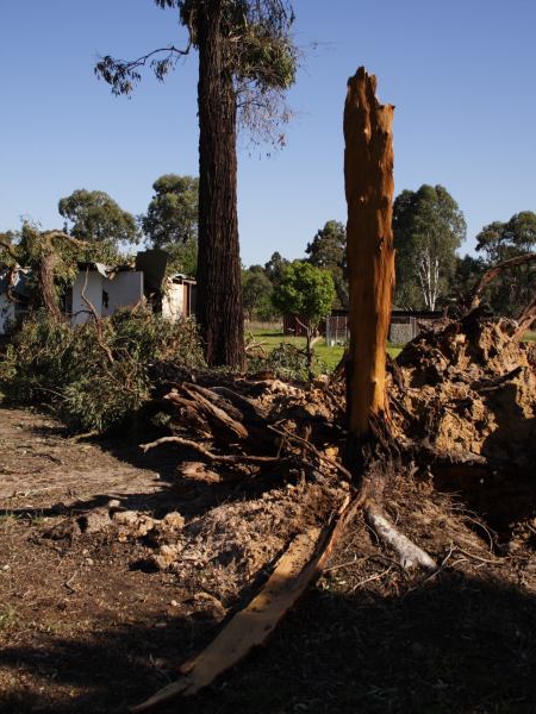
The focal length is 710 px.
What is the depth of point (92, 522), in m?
5.258
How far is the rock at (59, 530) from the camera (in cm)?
520.7
